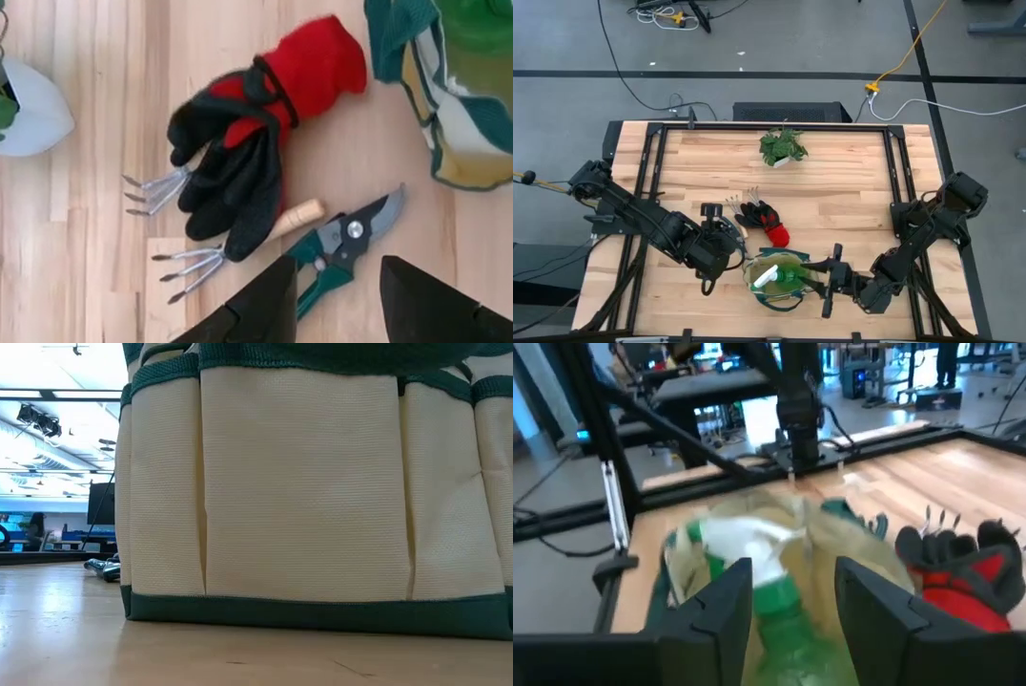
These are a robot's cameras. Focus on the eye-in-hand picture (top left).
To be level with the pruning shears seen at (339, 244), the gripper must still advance 18.9 centimeters.
